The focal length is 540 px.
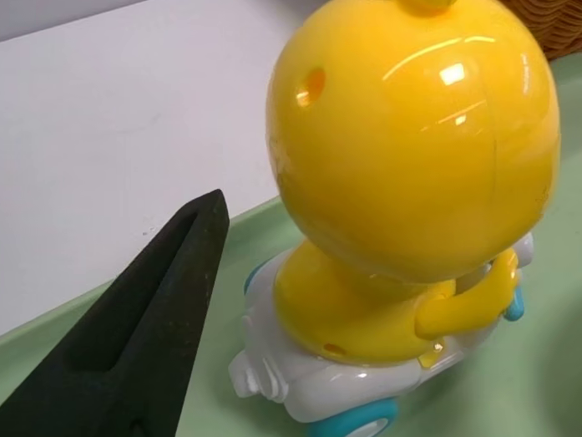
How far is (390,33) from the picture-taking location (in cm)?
7.4

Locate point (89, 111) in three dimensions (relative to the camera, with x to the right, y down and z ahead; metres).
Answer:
(-0.086, -0.047, 0.253)

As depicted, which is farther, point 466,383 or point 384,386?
point 466,383

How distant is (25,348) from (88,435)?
0.394 ft

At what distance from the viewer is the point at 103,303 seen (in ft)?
0.296

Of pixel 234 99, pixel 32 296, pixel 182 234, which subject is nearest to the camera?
pixel 182 234

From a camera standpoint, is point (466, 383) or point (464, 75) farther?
point (466, 383)

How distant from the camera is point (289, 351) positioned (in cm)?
13.6

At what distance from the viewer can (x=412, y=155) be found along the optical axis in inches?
2.93

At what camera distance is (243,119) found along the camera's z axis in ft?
0.803

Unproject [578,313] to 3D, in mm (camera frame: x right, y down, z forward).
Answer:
(99, 33, 172)

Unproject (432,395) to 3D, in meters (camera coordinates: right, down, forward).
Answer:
(0.044, 0.054, 0.160)

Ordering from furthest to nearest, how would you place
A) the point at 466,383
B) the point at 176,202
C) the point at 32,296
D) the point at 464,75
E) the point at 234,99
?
the point at 234,99 > the point at 176,202 > the point at 32,296 > the point at 466,383 > the point at 464,75

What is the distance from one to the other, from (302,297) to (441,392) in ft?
0.210

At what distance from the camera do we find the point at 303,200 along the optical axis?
8.5cm

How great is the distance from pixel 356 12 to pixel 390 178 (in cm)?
2.4

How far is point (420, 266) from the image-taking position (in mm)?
86

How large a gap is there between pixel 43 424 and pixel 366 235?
4.9 cm

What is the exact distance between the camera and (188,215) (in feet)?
0.371

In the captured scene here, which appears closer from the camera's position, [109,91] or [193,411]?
[193,411]

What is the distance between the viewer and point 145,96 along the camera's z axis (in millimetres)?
258

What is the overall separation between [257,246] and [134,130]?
0.085 metres
